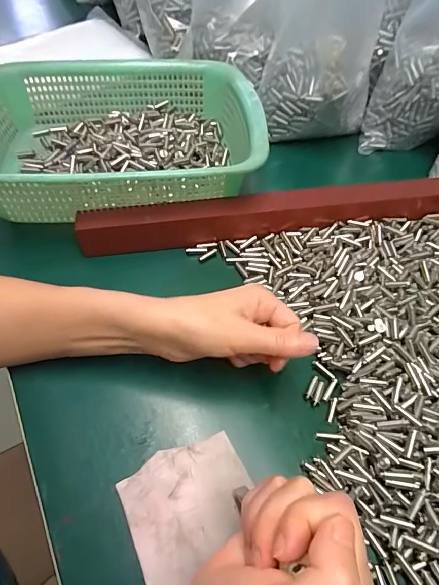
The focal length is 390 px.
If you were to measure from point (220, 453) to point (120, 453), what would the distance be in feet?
0.235

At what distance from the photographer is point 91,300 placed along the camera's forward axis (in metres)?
0.276

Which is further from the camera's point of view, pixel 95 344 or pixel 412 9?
pixel 412 9

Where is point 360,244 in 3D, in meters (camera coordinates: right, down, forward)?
(0.139, -0.046, 0.387)

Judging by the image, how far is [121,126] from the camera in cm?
44.7

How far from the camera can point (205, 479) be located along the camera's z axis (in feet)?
0.859

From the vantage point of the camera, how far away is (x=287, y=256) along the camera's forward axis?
0.387 m

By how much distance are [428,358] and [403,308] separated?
51 mm

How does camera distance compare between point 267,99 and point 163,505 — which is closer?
point 163,505

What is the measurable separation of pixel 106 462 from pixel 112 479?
0.044 feet

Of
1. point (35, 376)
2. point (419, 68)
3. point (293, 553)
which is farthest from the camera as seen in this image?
point (419, 68)

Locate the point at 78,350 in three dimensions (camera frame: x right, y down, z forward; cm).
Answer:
(-10.8, 4.5, 29.1)

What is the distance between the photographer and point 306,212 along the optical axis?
39.1 cm

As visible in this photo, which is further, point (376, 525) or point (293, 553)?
point (376, 525)

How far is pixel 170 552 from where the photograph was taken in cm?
23.5

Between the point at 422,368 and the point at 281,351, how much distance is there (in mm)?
121

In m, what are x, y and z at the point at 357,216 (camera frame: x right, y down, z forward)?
(0.140, -0.076, 0.400)

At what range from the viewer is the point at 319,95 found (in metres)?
0.440

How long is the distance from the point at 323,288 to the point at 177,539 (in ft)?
0.746

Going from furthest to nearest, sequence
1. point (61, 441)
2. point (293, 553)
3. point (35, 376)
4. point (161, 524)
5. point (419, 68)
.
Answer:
point (419, 68) → point (35, 376) → point (61, 441) → point (161, 524) → point (293, 553)

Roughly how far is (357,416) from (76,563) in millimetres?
210

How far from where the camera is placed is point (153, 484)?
0.257 m

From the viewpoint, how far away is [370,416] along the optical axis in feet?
0.902
